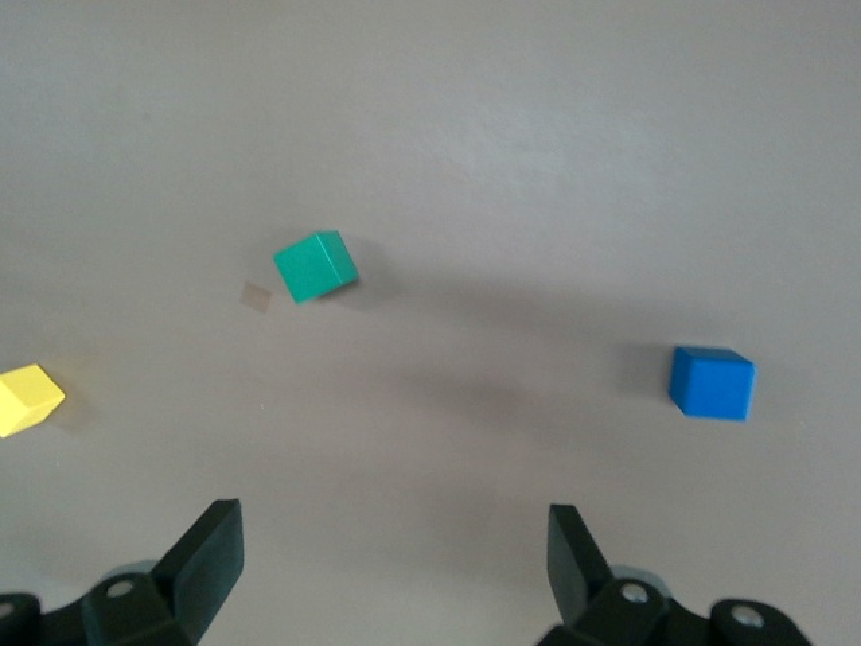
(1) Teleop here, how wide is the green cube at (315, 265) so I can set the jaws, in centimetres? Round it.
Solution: 6 centimetres
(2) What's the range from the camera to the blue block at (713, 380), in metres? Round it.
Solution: 0.42 metres
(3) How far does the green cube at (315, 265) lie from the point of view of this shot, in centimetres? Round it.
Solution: 45 centimetres
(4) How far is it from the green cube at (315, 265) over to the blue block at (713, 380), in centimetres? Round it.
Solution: 34 centimetres
